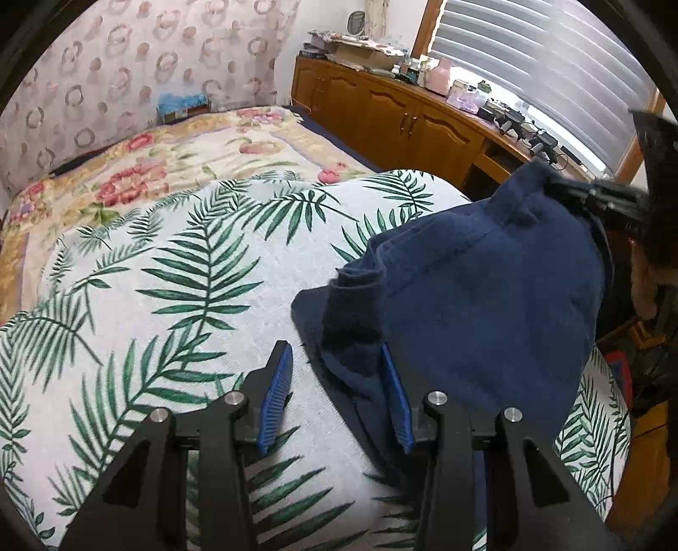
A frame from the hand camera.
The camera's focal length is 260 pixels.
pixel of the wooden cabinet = (402, 118)
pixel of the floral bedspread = (177, 156)
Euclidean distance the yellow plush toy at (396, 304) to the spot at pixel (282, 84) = Not in this picture
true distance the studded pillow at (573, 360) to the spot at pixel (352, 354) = No studded pillow visible
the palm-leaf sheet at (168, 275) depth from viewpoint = 14 cm
